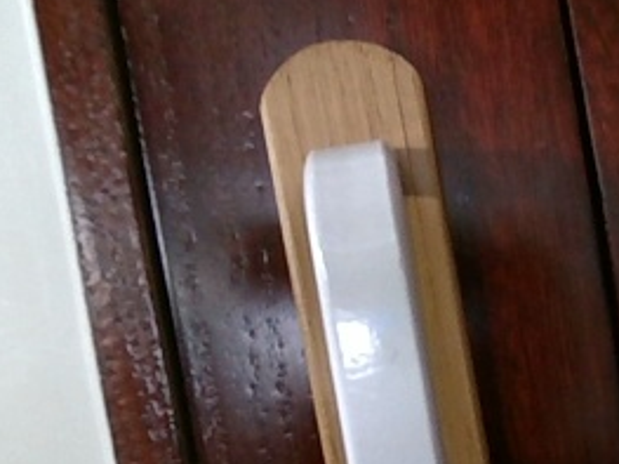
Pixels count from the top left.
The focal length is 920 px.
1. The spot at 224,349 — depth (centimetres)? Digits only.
17.0
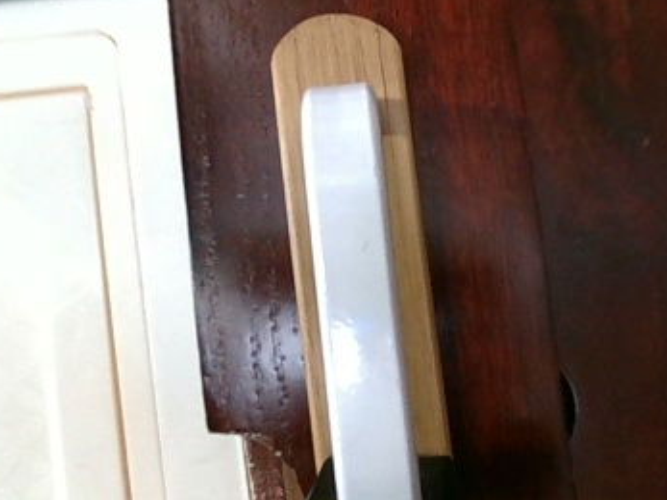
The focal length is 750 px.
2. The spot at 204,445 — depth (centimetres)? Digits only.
26.5
